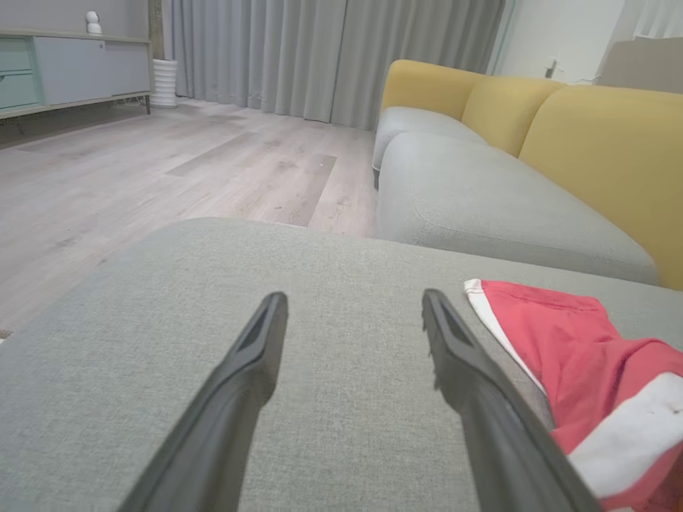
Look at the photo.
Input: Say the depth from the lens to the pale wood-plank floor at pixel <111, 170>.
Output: 1.600 meters
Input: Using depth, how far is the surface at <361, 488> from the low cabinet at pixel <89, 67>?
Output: 2.678 meters
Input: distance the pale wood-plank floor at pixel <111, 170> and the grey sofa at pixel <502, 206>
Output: 1.656 meters
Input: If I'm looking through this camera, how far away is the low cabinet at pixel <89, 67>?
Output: 2.050 meters
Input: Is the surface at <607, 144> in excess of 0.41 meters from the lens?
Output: Yes
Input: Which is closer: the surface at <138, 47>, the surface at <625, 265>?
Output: The surface at <625, 265>
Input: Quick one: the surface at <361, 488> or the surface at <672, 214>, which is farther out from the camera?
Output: The surface at <672, 214>
